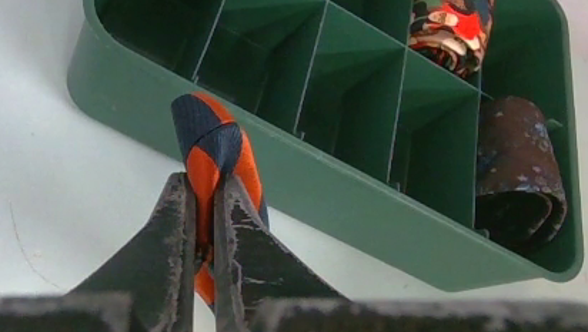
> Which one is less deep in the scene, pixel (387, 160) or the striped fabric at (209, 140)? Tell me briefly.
The striped fabric at (209, 140).
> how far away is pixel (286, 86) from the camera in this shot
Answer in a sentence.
The depth is 357 millimeters.
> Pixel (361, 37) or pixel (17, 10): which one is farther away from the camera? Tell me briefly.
Pixel (361, 37).
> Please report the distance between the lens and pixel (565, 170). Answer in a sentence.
That's 400 millimeters.
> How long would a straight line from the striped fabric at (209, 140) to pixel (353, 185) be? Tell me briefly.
Approximately 184 millimeters.
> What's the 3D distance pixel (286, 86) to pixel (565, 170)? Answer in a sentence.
That's roughly 182 millimeters.
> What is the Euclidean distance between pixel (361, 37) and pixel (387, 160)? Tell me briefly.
Best guess: 86 millimeters.
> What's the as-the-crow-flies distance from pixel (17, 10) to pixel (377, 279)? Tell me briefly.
About 270 millimeters.
